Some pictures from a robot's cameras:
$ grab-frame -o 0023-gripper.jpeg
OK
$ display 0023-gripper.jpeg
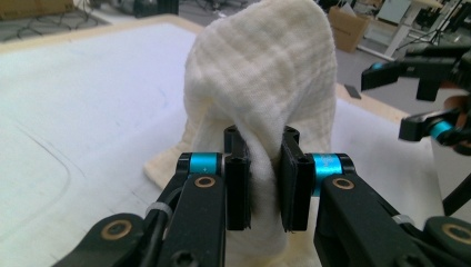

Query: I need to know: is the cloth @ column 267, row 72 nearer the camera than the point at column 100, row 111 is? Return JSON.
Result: {"answer": true}
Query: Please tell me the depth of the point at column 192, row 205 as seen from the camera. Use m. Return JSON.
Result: {"answer_m": 0.061}
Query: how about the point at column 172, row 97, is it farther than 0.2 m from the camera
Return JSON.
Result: {"answer": true}
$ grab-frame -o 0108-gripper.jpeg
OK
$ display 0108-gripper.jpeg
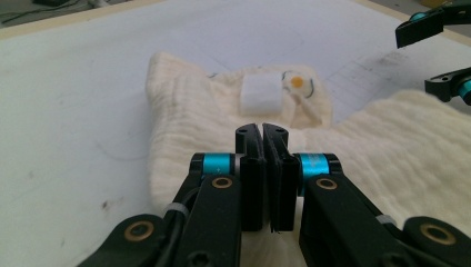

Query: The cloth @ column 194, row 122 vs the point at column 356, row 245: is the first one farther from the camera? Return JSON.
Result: {"answer": true}
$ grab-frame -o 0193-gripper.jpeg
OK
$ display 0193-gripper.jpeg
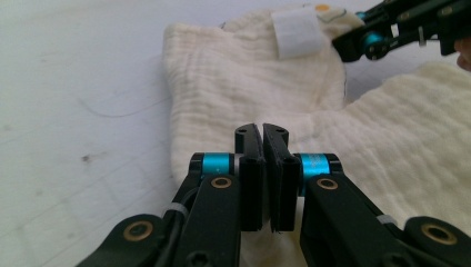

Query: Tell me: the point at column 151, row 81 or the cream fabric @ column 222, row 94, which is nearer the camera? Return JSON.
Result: {"answer": "cream fabric @ column 222, row 94"}
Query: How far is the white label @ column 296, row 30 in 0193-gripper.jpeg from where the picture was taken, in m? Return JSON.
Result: {"answer_m": 0.175}
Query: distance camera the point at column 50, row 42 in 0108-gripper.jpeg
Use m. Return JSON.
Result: {"answer_m": 0.262}
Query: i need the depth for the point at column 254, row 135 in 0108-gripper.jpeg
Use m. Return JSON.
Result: {"answer_m": 0.094}
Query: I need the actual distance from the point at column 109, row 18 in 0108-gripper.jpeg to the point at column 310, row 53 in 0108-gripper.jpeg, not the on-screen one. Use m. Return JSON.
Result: {"answer_m": 0.261}
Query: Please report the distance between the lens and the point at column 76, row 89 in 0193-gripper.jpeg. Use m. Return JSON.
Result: {"answer_m": 0.178}
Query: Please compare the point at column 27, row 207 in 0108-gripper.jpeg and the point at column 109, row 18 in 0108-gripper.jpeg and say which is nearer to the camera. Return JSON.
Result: {"answer": "point at column 27, row 207 in 0108-gripper.jpeg"}
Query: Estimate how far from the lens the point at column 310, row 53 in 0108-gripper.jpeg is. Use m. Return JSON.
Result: {"answer_m": 0.297}
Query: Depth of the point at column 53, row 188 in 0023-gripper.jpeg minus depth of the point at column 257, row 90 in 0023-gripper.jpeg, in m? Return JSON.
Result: {"answer_m": 0.081}
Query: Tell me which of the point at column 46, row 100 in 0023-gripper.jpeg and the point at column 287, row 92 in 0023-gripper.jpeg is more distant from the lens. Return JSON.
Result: {"answer": "point at column 46, row 100 in 0023-gripper.jpeg"}
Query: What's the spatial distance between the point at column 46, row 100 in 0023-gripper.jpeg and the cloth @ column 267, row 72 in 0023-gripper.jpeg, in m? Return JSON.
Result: {"answer_m": 0.253}
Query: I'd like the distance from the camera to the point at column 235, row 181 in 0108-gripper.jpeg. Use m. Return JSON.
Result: {"answer_m": 0.071}
